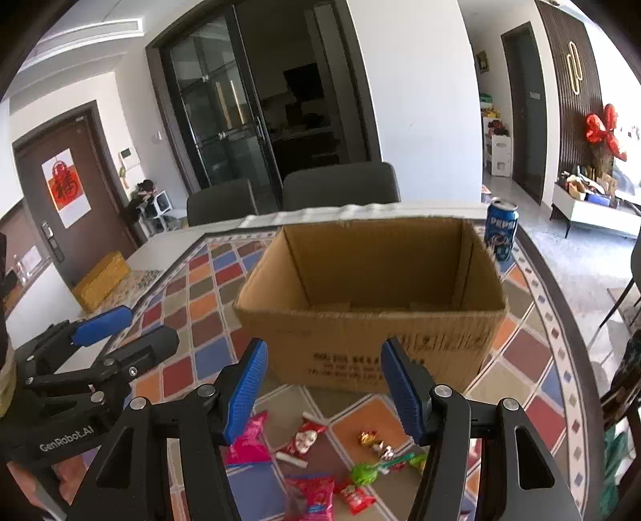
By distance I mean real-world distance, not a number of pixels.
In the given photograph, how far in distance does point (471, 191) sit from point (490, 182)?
74.10 inches

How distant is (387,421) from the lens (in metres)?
0.234

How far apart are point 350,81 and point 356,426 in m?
1.562

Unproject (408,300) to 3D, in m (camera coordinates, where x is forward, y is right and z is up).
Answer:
(0.341, 0.121, -0.035)

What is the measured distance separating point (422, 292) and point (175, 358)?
0.425 meters

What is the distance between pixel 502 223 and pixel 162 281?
828 millimetres

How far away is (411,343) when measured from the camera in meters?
0.177

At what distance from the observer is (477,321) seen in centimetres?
14.7

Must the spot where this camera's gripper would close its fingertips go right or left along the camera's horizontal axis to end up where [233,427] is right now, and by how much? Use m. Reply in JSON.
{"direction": "left", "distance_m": 0.029}

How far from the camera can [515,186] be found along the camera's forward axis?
229.0 cm

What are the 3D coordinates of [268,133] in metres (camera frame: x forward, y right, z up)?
(1.430, -0.372, 0.957)

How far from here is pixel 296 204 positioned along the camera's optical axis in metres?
0.771

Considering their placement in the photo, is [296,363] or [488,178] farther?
[488,178]

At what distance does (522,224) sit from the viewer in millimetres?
1664

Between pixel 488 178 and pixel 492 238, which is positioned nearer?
pixel 492 238

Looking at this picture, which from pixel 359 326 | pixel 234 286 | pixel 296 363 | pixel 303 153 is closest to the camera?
pixel 359 326

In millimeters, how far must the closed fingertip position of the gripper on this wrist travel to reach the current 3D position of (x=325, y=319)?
53

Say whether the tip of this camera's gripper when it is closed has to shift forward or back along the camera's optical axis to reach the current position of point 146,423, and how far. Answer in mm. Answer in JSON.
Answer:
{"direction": "back", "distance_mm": 78}

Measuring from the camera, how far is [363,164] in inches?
26.87

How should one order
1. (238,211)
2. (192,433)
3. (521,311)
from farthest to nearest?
(238,211) → (521,311) → (192,433)

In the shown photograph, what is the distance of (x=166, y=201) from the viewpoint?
182.8cm

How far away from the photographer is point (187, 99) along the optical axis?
132.5 cm

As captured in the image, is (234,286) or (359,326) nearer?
(359,326)

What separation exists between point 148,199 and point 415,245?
7.432 feet

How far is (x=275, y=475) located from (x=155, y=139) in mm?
2326

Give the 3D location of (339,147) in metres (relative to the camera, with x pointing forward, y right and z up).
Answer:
(1.531, 0.105, 0.879)

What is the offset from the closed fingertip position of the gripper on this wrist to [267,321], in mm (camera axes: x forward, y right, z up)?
(74, -49, -2)
